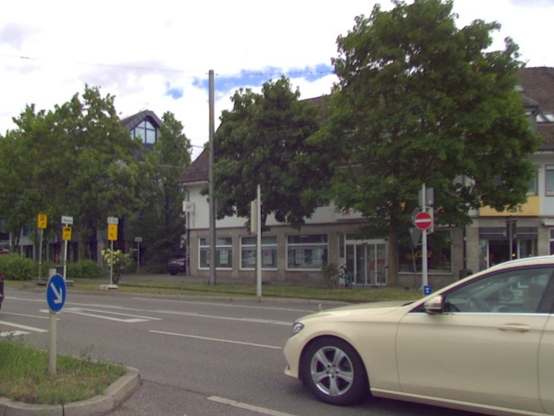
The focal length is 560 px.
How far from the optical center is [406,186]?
2126 cm

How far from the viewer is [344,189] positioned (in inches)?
886

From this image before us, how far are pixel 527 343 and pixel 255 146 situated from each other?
2287 cm

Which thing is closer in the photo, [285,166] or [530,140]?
[530,140]

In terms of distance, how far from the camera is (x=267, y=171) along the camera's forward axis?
25.3 metres

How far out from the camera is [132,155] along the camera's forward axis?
136ft

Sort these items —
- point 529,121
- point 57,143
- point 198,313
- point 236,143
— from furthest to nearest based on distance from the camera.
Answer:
point 57,143 > point 236,143 > point 529,121 > point 198,313

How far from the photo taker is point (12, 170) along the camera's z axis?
45254 millimetres

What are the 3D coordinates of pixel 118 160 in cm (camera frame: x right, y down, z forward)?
(-1125, -330, 3870)

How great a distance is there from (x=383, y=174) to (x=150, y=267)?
23.2 metres

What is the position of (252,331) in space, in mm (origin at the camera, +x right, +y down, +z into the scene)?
(-501, 2379, 10989)

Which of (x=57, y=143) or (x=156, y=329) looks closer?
(x=156, y=329)

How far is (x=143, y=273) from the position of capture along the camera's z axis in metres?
41.7

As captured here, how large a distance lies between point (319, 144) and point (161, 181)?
941 inches

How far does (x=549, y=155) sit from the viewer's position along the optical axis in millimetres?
29352

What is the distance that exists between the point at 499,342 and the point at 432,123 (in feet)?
69.0

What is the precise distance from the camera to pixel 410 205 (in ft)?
71.3

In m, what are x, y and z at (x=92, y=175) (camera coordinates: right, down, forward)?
(-12.24, -2.13, 35.96)

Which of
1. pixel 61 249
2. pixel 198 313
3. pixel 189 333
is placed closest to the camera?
pixel 189 333

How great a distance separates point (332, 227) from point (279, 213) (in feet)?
15.8

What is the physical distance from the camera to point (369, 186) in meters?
22.5

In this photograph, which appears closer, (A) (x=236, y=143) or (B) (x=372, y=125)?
(B) (x=372, y=125)

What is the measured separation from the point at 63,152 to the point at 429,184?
26340 millimetres
